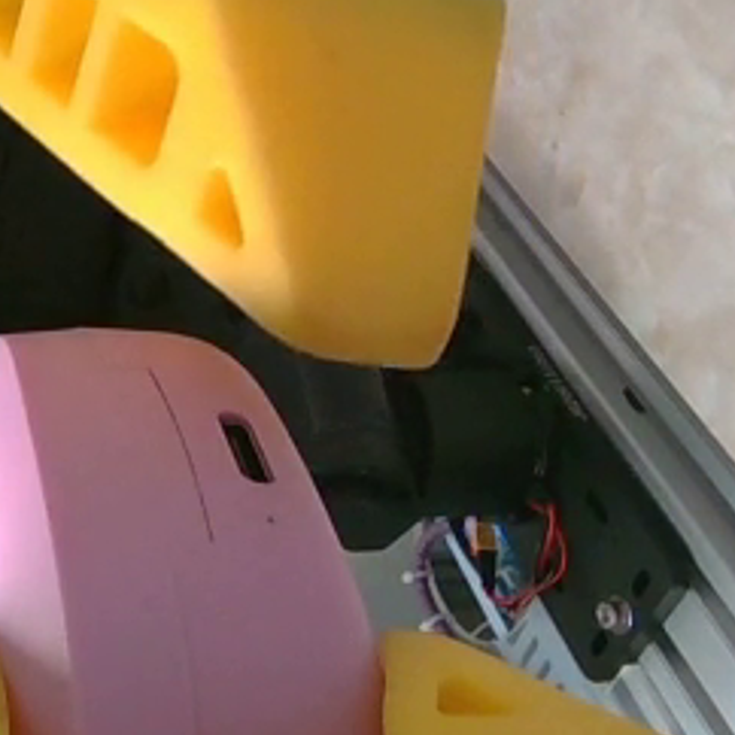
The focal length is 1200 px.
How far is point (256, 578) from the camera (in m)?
0.09
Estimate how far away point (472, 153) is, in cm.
10.5
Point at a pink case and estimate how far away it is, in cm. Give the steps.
Position in the image: (168, 599)
Edges: (4, 669), (369, 628)
Size in pixels = sqrt((369 - 4)^2 + (669 - 628)^2) = 367 px
Actual size ≈ 2.6 cm
Distance = focal length * actual size / size in pixels = 1200 * 2.6 / 367 = 8.5 cm
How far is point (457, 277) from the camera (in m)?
0.10
